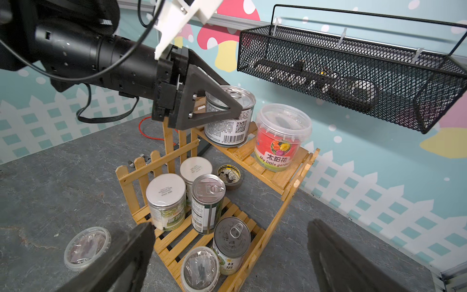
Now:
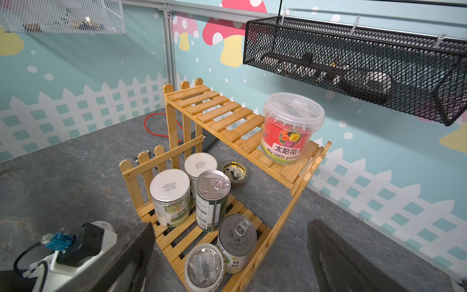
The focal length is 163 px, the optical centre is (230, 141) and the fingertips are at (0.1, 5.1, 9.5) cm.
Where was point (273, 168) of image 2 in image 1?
[266, 175]
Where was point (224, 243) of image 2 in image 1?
[220, 245]
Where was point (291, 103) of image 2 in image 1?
[282, 114]
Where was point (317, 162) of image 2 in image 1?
[306, 169]
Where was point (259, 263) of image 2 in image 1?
[253, 264]
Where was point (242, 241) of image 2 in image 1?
[237, 243]
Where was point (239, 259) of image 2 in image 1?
[234, 260]
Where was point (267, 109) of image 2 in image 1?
[259, 119]
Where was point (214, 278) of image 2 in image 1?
[210, 280]
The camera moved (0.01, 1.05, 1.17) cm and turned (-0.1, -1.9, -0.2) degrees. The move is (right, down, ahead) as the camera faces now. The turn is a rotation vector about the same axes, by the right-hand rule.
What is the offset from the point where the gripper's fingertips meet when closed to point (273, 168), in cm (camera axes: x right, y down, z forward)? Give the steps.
Same point in image 1: (266, 175)
Lens distortion: small
Without the rotation = (266, 175) rotated by (0.1, 1.9, 0.2) degrees = (272, 175)
Parallax in y = 175 − 168 = 7 px, too small to triangulate
Estimated depth ≈ 21.1 cm
Right of the camera ≈ 5.7 cm
Down from the camera ≈ 3.3 cm
From the fingertips = (right, down, depth) − fingertips = (5.7, 3.3, 21.1) − (0.1, 5.1, 9.5) = (5.6, -1.8, 11.6) cm
Would the fingertips close on that exact spot? no
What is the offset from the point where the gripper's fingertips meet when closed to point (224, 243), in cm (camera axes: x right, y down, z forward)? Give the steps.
Same point in image 1: (220, 245)
Lens distortion: small
Without the rotation = (220, 245) rotated by (0.1, 1.9, 0.2) degrees = (225, 244)
Parallax in x = 225 − 224 = 1 px, too small to triangulate
Estimated depth ≈ 30.3 cm
Right of the camera ≈ -1.0 cm
Down from the camera ≈ 17.7 cm
From the fingertips = (right, down, depth) − fingertips = (-1.0, 17.7, 30.3) − (0.1, 5.1, 9.5) = (-1.1, 12.6, 20.8) cm
Would the fingertips close on that exact spot? no
